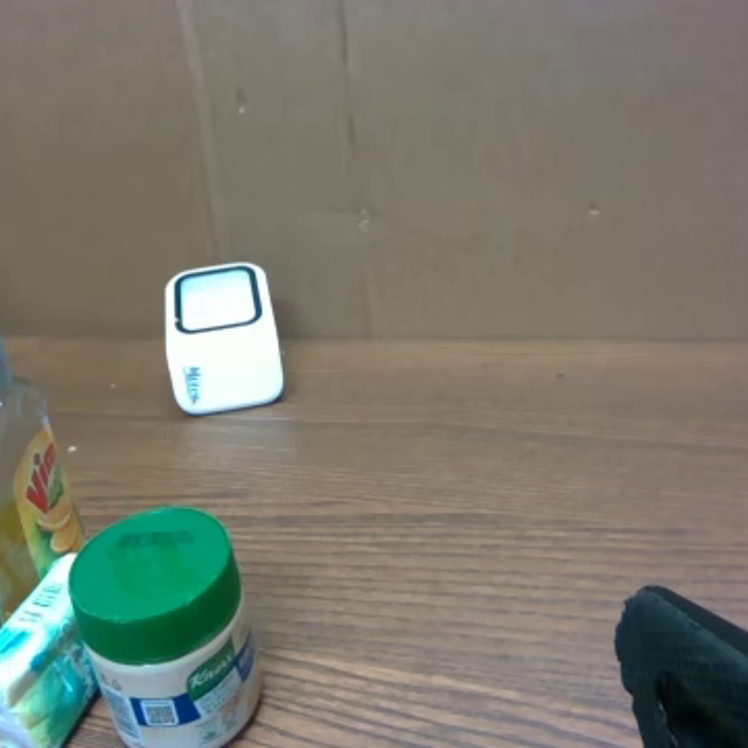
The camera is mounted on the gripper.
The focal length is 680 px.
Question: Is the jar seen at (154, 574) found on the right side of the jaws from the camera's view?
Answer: no

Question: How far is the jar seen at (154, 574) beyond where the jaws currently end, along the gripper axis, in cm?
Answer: 13.4 centimetres

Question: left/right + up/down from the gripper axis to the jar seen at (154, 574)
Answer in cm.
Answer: 5.7 centimetres to the left and 11.0 centimetres down

